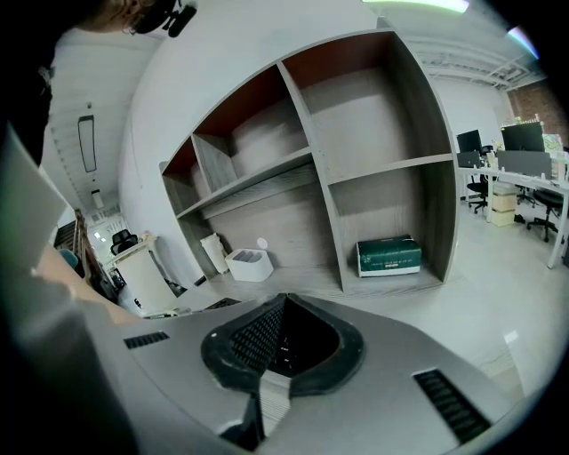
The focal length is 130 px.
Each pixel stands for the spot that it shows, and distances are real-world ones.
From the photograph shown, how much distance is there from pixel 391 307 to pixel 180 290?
2.045m

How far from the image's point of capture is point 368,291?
282 millimetres

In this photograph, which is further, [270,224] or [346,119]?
[270,224]

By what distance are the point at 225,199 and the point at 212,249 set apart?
0.789 ft

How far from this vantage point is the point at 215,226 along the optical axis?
0.595 meters

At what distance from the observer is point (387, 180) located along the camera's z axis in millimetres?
284

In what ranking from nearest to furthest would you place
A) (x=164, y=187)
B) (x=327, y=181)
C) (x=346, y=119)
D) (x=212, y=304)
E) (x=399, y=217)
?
(x=327, y=181) → (x=346, y=119) → (x=399, y=217) → (x=212, y=304) → (x=164, y=187)

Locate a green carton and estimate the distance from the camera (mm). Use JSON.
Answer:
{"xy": [389, 254], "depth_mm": 275}

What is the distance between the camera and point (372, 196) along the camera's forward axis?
31.3 centimetres

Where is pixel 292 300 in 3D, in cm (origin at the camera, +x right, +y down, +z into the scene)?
(0.4, 5.6, 9.4)

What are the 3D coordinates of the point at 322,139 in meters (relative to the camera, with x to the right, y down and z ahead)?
(0.091, -0.228, 0.306)

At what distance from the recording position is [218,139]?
0.380m

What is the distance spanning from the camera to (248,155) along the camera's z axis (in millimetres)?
400

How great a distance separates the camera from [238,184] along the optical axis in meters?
0.307

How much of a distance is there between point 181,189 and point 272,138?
481mm

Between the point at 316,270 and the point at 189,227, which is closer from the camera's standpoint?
the point at 316,270

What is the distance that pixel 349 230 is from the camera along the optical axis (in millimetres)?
366

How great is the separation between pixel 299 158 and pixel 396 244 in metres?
0.311
